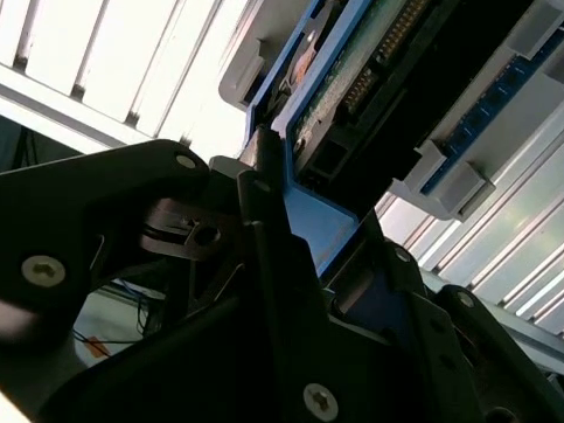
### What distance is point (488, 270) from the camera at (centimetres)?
40.5 centimetres

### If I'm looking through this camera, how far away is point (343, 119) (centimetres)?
12.5 centimetres

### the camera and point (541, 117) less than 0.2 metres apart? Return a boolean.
false

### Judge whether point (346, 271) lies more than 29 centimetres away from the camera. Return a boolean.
false

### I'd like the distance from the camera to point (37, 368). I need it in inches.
2.6 inches

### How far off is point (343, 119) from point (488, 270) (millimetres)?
333 millimetres

